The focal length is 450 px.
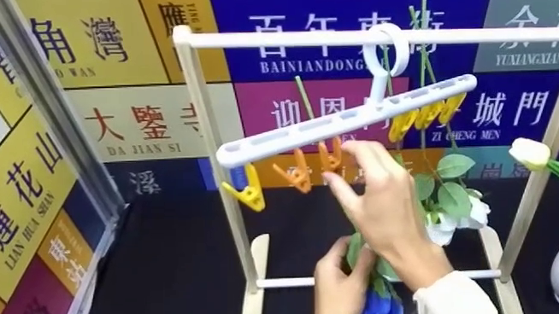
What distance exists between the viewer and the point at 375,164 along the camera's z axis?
0.436 meters

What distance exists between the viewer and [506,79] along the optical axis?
0.767 meters

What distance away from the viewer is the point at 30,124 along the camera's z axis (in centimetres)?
81.5

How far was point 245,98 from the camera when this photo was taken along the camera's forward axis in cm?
84.2

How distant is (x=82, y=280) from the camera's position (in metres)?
0.913

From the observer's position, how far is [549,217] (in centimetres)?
62.9

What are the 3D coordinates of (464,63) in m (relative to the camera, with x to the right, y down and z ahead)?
(0.317, -0.164, 0.750)

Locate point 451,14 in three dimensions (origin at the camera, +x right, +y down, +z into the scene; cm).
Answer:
(26.7, -22.4, 68.5)

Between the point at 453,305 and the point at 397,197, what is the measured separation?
0.113 m

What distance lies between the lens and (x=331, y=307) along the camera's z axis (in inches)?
18.72

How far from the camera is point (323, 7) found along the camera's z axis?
0.697 m

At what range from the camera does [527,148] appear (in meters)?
0.496

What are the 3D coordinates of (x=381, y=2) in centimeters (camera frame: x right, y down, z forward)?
(15.5, -23.5, 68.6)
